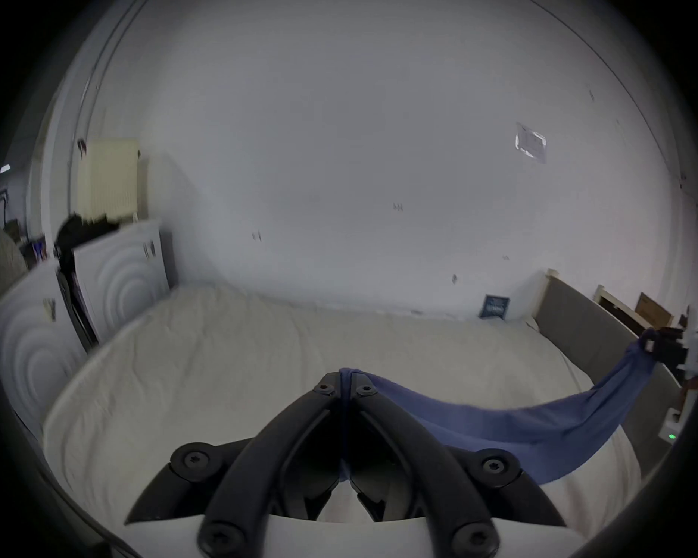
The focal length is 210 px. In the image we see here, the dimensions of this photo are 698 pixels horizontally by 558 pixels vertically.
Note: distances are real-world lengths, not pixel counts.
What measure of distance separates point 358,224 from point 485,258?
0.648m

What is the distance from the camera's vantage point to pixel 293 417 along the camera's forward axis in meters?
0.068

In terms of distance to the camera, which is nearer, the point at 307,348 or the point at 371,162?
the point at 307,348

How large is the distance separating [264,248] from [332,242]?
1.094 ft

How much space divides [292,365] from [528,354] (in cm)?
94.5

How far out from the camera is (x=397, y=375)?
1.935 ft

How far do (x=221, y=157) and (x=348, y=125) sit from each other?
2.061 feet

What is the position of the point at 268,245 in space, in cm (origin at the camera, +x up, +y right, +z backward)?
(16.1, -38.7, -96.5)

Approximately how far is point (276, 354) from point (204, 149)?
3.450ft

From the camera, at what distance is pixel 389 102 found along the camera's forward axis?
685 millimetres

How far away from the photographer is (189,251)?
1009 millimetres

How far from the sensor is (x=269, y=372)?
1.780 ft

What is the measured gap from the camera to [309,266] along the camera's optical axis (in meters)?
0.987

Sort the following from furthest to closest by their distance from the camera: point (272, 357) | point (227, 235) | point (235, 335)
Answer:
point (227, 235) → point (235, 335) → point (272, 357)

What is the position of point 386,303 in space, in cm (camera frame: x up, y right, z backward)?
(-12.2, 18.6, -102.7)

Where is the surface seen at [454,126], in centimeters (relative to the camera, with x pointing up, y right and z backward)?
(67.0, 45.9, -69.8)

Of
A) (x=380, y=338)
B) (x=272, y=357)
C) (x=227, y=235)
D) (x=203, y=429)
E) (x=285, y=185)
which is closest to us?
(x=203, y=429)

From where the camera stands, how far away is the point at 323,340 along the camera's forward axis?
711 mm

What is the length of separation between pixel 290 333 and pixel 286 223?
1.621 feet

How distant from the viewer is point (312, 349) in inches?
26.03

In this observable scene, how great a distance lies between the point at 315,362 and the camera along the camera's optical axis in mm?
608

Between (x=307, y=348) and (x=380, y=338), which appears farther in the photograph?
(x=380, y=338)

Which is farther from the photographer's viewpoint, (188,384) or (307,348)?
(307,348)
